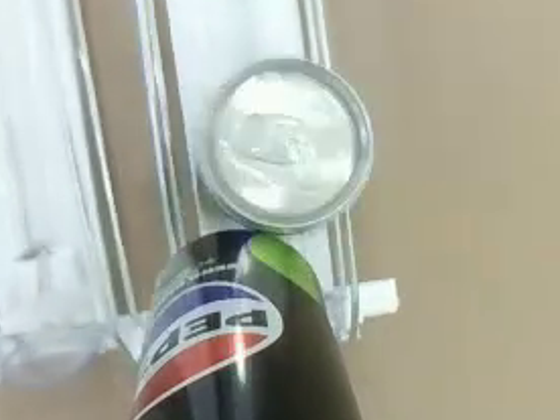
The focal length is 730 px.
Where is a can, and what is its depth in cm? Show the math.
Position in the image: (285, 159)
Endpoints: (207, 118), (367, 172)
Apparent span = √((367 - 207)² + (172 - 118)²) = 169 px
Actual span ≈ 5.4 cm
Distance = focal length · actual span / apparent span = 730 · 5.4 / 169 = 23.3 cm
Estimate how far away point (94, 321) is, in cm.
38.6
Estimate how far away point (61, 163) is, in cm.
36.9
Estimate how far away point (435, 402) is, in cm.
40.3
